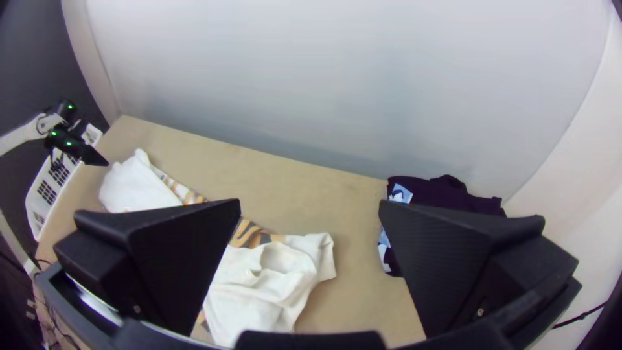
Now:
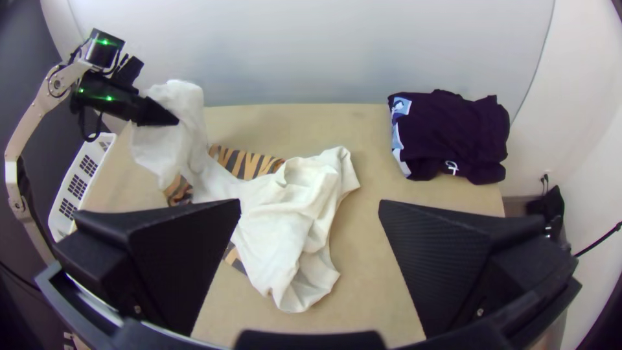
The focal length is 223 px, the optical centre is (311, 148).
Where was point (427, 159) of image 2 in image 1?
hidden
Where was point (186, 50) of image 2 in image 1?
[182, 64]
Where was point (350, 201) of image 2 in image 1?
[323, 289]
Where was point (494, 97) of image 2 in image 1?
[498, 200]
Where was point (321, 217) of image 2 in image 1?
[292, 305]
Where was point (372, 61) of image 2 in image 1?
[379, 125]
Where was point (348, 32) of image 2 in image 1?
[362, 89]
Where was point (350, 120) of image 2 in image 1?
[341, 194]
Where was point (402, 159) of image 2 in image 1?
[385, 260]
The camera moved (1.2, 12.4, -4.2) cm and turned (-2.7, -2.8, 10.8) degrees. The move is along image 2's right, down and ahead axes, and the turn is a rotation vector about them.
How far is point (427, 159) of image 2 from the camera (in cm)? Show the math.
In image 1: hidden, so can't triangulate
Depth ~ 35.9 cm
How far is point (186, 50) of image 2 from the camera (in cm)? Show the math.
In image 1: (182, 64)
Lens distortion: too large to triangulate
Depth ~ 61.7 cm
